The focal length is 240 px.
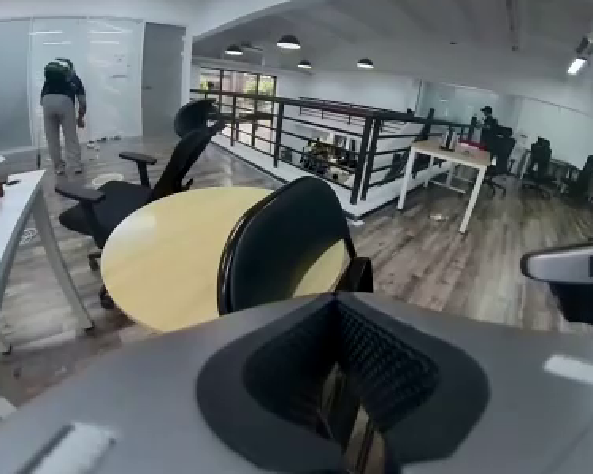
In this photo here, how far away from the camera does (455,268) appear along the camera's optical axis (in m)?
1.619

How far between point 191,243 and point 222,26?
435.9 centimetres

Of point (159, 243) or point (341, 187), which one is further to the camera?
point (341, 187)

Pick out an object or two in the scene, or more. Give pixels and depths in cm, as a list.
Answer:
- black folding chair [286, 248]: 42.7 cm

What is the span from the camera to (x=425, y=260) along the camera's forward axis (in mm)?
1695

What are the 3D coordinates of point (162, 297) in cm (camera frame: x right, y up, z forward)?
(-24.6, -11.8, 43.1)

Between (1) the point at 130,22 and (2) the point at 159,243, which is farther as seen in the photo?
(1) the point at 130,22

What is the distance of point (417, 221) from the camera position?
88.42 inches

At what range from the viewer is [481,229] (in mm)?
2149

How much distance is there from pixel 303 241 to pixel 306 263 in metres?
0.053

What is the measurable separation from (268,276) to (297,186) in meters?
0.190

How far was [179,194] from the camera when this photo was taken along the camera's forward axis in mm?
770

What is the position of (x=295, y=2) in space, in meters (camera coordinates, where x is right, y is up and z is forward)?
(-0.106, 2.595, 1.879)

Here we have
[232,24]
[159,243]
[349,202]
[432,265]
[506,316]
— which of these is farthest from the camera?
[232,24]

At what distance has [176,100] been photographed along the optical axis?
428.0cm

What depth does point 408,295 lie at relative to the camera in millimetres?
1406

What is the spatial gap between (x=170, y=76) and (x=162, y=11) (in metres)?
1.306

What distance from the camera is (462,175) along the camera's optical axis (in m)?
3.675
